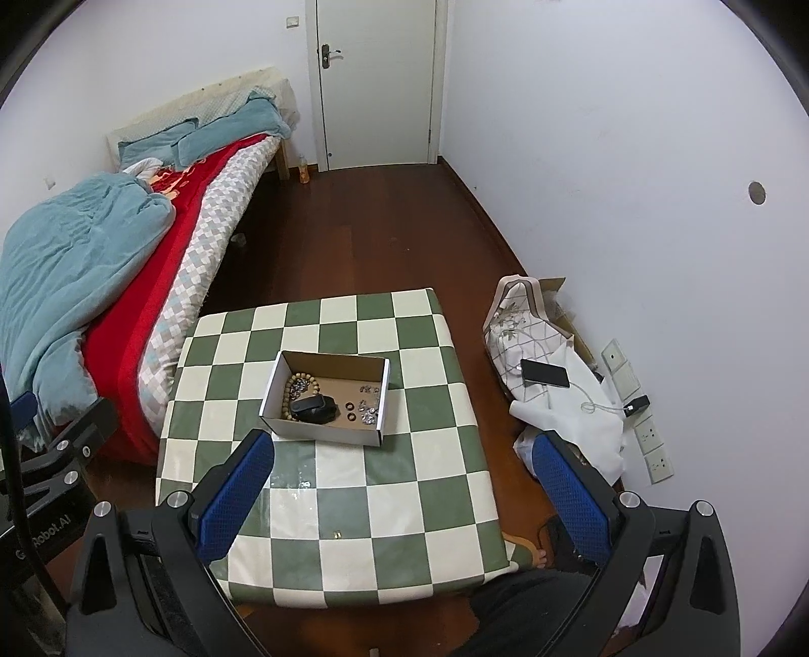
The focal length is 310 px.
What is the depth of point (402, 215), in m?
1.697
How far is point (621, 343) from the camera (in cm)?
75.6
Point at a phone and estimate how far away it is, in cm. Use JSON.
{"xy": [535, 373], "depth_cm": 83.1}
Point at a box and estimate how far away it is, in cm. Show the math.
Location: (341, 377)
Endpoints: (320, 440), (328, 354)
Size in the image = √((328 − 320)² + (440 − 354)²) = 86 px
Physical size ≈ 13.8 cm
Distance from the camera = focal length × physical size ÷ size in the image = 310 × 13.8 ÷ 86 = 49.7 cm
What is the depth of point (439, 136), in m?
2.022
